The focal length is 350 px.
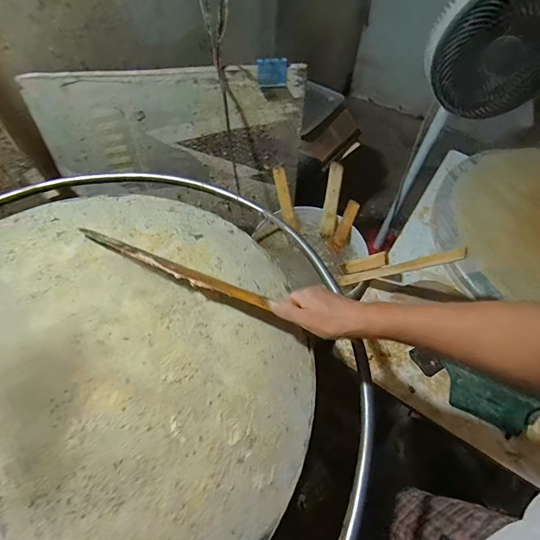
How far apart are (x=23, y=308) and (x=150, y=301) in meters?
0.181

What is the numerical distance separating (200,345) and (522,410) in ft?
1.907

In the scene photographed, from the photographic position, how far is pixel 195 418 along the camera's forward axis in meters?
0.454

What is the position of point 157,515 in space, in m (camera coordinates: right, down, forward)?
(-0.127, 0.276, 0.396)

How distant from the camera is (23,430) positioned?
435 mm

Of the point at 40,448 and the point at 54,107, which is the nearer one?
the point at 40,448

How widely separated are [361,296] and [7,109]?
83.7 centimetres

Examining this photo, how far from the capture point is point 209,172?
36.98 inches

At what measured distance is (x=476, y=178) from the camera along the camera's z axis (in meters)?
0.932

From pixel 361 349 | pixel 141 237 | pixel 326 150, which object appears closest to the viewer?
pixel 361 349

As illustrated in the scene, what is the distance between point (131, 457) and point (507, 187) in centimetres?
103.4

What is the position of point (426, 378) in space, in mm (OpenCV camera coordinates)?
(309, 213, 693)

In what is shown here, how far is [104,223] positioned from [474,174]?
91.6 centimetres

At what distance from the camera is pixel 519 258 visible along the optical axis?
32.53 inches

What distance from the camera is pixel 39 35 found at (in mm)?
719

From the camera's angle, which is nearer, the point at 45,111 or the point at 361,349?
the point at 361,349

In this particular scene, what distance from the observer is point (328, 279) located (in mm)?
626

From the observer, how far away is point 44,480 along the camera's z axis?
0.410 m

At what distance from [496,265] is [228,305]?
2.171 ft

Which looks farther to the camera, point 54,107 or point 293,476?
point 54,107

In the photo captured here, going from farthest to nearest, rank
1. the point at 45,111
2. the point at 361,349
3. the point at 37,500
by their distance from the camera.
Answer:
the point at 45,111 → the point at 361,349 → the point at 37,500

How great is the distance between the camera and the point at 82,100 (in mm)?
756

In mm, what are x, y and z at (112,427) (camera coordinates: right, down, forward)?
(-199, 198, 442)
